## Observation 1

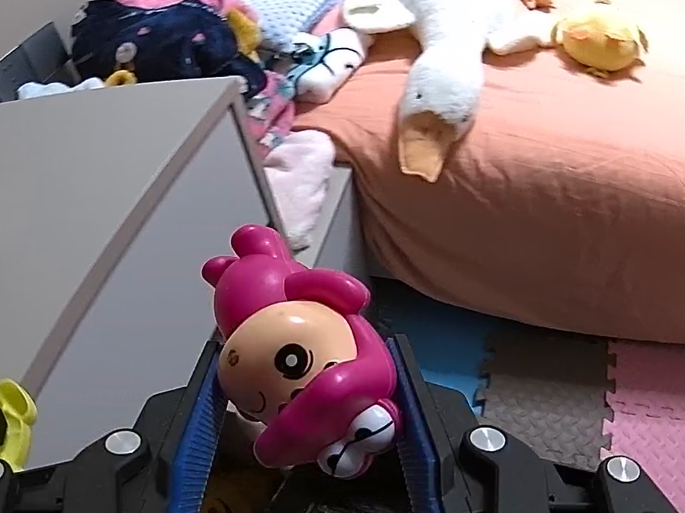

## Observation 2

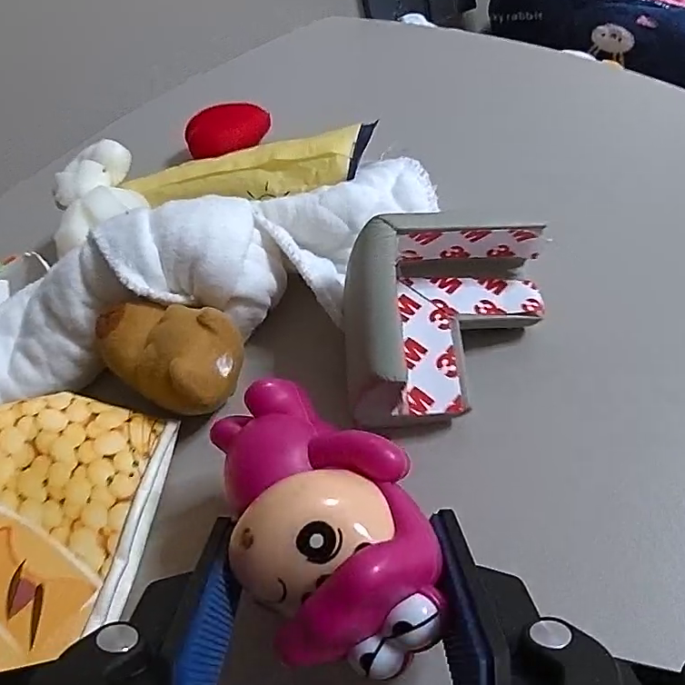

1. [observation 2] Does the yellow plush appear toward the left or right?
Left.
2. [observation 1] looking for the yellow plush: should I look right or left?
Right.
